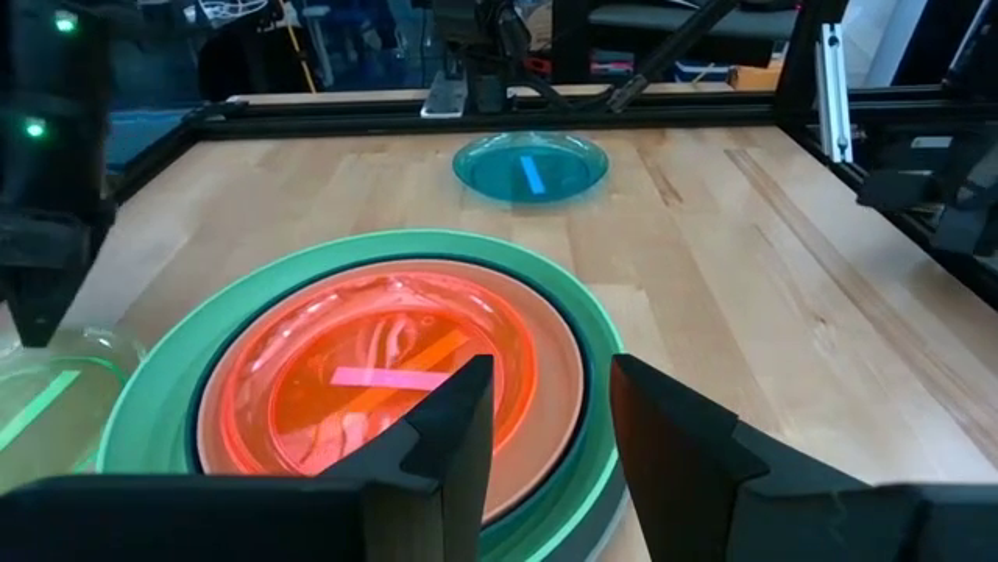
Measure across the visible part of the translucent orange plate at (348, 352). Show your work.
Actual size ≈ 18.2 cm
Opposite edges: (228, 349), (580, 410)
Apparent size = √((580 - 228)² + (410 - 349)²) = 357 px
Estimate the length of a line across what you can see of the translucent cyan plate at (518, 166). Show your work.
Actual size ≈ 15.2 cm
Opposite edges: (454, 167), (607, 167)
Apparent size = 607 - 454 = 153 px
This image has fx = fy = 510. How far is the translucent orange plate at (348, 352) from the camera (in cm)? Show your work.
Depth = focal length · actual size / apparent size = 510 · 18.2 / 357 = 26.0 cm
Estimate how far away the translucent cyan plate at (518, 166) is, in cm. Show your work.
Depth = focal length · actual size / apparent size = 510 · 15.2 / 153 = 50.7 cm
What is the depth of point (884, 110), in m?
0.58
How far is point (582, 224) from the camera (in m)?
0.43
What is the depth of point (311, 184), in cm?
49.9
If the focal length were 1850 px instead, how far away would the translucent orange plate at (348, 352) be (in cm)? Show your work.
Depth = focal length · actual size / apparent size = 1850 · 18.2 / 357 = 94.3 cm
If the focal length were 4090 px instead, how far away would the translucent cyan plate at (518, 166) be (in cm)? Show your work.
Depth = focal length · actual size / apparent size = 4090 · 15.2 / 153 = 406.3 cm
